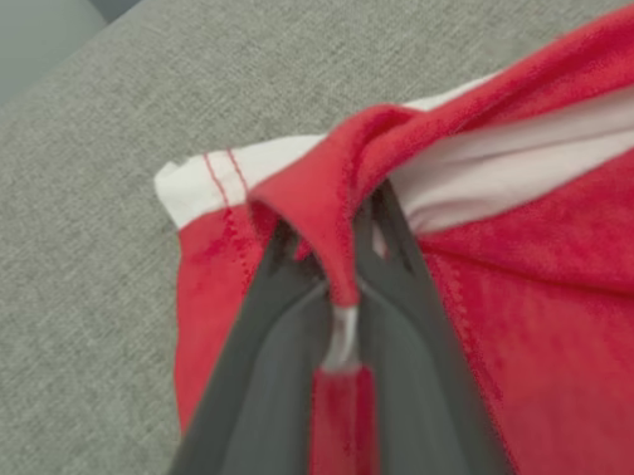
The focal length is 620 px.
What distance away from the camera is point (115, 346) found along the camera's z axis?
0.140m

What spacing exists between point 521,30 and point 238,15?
0.089 metres

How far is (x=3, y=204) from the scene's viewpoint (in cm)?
17.8

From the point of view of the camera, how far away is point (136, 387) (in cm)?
13.3

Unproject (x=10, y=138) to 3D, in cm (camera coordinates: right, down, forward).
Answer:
(-9.8, -3.2, 19.4)

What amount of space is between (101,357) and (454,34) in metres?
0.116

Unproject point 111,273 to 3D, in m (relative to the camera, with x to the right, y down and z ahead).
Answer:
(-0.050, 0.008, 0.151)

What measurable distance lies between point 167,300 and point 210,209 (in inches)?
0.92

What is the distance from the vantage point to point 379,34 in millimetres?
165

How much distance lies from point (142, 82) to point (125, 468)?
4.44 inches

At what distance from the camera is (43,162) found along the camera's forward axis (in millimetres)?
183

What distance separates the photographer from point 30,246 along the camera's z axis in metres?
0.165

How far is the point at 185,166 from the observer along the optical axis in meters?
0.156

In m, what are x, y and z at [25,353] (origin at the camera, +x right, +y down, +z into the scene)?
(-0.067, 0.027, 0.147)

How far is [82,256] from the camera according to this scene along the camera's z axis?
0.516ft

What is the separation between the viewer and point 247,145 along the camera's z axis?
0.159m
